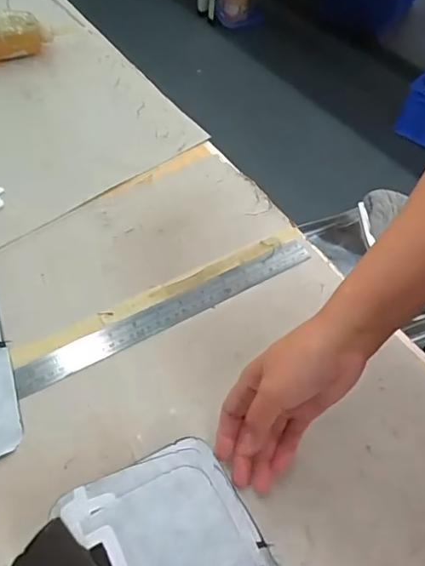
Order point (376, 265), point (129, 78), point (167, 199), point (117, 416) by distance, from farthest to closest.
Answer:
point (129, 78)
point (167, 199)
point (117, 416)
point (376, 265)

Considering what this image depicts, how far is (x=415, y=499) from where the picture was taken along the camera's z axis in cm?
40.2

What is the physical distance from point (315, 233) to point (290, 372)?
579 mm

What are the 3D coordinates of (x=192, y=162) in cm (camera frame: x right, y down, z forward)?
(-2.5, -15.1, 58.4)

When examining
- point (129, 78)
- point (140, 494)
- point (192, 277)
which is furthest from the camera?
point (129, 78)

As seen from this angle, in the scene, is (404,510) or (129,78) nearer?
(404,510)

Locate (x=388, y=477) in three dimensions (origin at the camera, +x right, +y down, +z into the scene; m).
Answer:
(0.147, 0.162, 0.410)

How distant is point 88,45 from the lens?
2.323 ft

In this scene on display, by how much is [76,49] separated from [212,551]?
0.688m

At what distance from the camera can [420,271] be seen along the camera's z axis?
32.7cm

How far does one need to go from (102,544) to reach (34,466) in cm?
8.9

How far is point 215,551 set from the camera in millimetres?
359

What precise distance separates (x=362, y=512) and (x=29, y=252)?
0.398 meters

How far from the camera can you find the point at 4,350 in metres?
0.442

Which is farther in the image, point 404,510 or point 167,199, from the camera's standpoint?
point 167,199

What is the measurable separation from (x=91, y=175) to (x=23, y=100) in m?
0.170

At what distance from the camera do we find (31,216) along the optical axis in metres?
0.530

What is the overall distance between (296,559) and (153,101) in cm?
54.7

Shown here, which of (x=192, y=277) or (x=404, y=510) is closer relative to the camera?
(x=404, y=510)

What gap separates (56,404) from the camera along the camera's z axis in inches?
16.74

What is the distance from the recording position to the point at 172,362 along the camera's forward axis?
45.0 cm

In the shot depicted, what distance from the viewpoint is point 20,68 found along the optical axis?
26.49 inches

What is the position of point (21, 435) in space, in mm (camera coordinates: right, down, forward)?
(-162, 129, 409)
